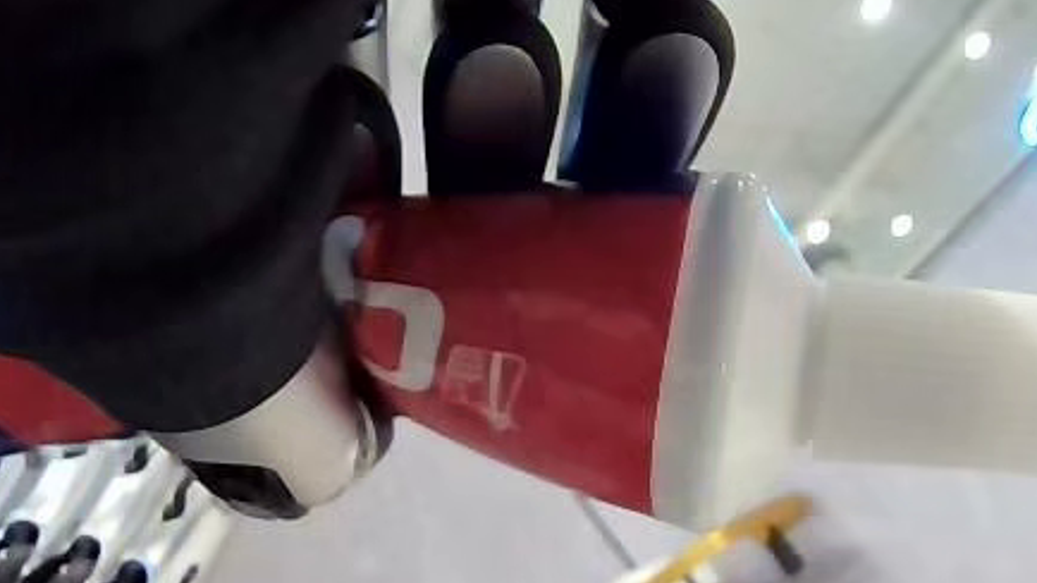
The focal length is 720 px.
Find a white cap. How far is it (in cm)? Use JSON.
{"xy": [923, 376], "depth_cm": 8.0}
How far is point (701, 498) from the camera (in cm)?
7.2
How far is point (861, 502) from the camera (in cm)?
52.2
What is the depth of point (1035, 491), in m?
0.436
